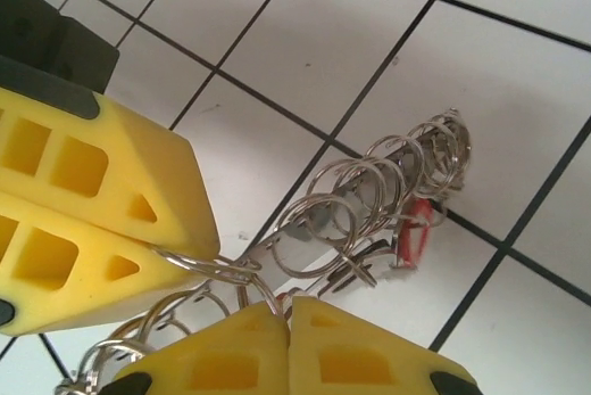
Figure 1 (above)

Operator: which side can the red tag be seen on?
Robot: Right
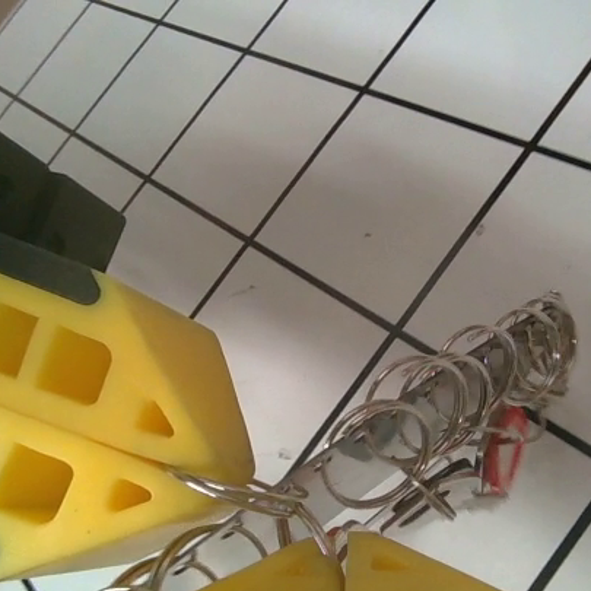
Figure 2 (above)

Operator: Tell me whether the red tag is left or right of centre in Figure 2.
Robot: Right
